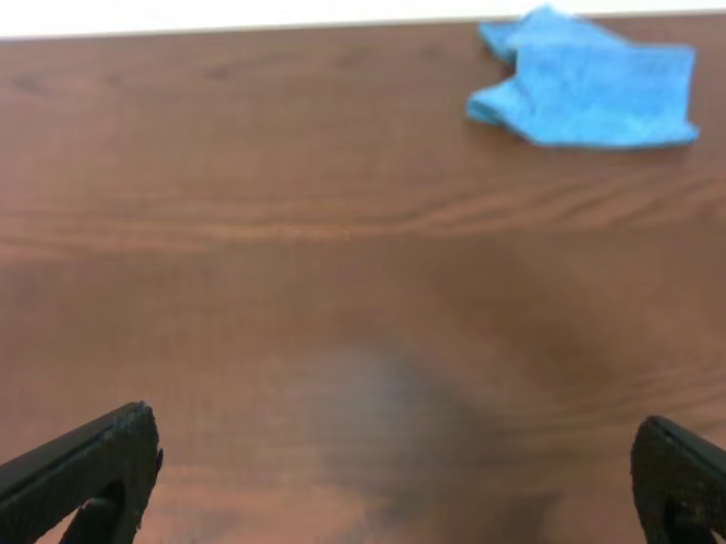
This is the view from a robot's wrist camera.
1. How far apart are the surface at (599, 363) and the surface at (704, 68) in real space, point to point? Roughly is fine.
About 40 centimetres
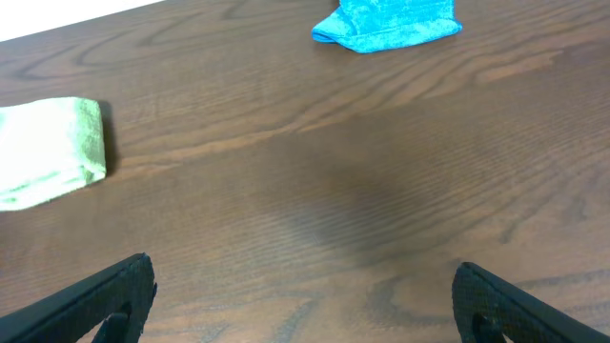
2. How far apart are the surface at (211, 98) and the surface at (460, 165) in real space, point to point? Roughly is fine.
About 31 centimetres
